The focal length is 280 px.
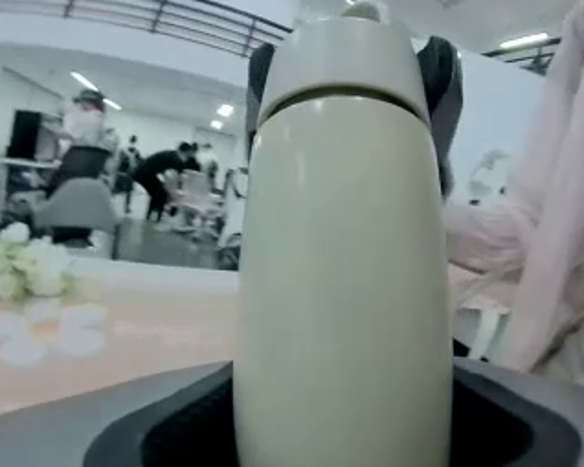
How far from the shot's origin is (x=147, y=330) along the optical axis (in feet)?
1.309

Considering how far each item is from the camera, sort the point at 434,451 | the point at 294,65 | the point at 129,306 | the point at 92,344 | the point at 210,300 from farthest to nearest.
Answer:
the point at 210,300
the point at 129,306
the point at 92,344
the point at 294,65
the point at 434,451

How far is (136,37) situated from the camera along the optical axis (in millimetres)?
3427

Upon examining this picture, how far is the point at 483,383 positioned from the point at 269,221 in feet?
0.279

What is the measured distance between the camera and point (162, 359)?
346 mm

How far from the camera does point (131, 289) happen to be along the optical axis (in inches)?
19.89

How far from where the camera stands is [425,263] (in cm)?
7.5

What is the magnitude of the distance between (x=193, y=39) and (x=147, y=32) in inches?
27.92

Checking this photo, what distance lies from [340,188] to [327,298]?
0.102ft

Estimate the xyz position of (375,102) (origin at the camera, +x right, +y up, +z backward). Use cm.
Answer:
(2.6, 4.3, -8.2)

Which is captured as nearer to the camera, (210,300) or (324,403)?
(324,403)

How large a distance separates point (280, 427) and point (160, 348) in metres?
0.364

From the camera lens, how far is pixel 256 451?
73mm

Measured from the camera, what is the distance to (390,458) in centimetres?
6.0

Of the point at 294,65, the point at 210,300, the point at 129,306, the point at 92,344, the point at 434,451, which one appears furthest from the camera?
the point at 210,300

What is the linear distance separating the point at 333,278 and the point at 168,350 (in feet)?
1.253

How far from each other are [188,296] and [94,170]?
173.1 centimetres

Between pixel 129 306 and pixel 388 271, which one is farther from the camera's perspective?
pixel 129 306

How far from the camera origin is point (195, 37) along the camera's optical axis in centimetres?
375.0

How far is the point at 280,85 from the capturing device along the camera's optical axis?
0.320ft

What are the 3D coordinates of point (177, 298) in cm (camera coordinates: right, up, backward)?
(-22.0, -12.4, -51.7)

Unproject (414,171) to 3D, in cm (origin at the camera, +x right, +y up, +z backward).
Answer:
(3.8, 2.0, -8.1)

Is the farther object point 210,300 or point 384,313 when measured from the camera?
point 210,300
